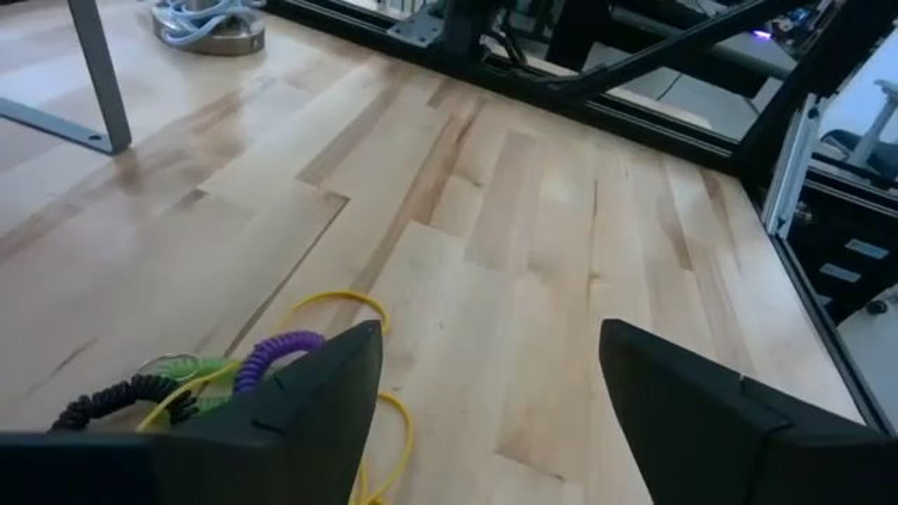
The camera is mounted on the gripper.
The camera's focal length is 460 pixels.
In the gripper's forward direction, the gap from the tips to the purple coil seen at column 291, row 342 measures 3 inches.
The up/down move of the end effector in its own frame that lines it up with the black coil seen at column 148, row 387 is 2 inches down.
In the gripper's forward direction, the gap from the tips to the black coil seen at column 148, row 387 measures 2 inches.
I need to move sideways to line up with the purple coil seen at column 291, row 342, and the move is 3 inches left.
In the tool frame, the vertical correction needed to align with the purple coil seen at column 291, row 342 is 2 inches down.
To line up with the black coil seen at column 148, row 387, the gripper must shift left.
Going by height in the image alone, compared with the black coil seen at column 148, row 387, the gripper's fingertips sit higher.
